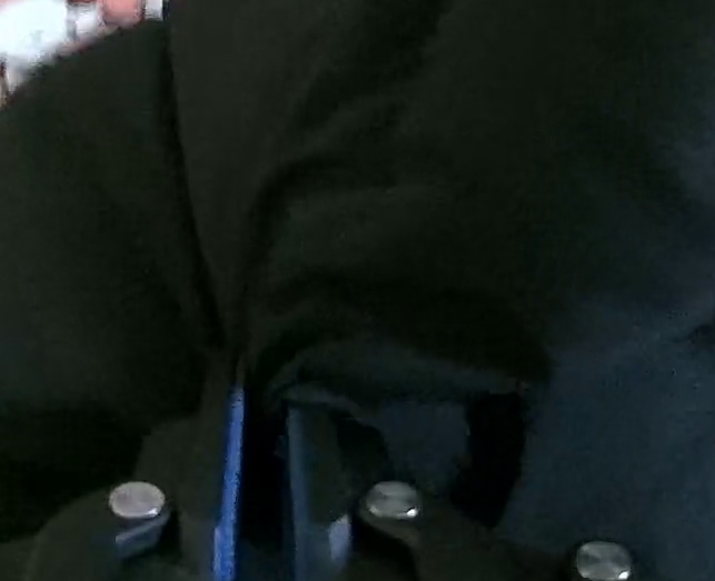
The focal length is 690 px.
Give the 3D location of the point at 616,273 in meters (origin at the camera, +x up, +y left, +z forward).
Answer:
(0.001, -0.034, 0.085)

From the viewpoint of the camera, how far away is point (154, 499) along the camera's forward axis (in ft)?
0.252

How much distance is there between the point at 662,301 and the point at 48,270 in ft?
0.362

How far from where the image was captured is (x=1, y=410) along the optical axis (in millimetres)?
117

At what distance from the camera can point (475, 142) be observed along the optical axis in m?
0.087

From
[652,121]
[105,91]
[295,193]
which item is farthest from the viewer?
[105,91]

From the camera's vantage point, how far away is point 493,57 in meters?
0.084

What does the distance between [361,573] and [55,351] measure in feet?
0.251

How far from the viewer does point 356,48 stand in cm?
9.2

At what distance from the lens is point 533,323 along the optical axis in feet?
0.294

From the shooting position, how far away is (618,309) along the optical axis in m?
0.087

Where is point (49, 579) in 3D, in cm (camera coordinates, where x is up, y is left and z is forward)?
(-3.2, 3.1, 6.2)

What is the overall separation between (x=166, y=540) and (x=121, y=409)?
0.165 ft

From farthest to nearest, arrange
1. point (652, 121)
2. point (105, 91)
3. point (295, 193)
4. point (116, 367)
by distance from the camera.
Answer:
point (105, 91) → point (116, 367) → point (295, 193) → point (652, 121)

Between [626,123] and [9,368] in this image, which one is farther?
[9,368]

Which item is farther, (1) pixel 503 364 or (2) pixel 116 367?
(2) pixel 116 367

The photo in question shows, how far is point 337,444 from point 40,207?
0.285ft

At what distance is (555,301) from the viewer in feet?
0.288

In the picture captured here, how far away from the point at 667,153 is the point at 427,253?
3.4 centimetres

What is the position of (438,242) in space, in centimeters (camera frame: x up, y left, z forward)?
(0.6, -1.1, 9.1)

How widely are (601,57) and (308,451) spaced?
63mm

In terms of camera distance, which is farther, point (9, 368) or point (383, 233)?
point (9, 368)

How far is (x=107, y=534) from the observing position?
70 mm
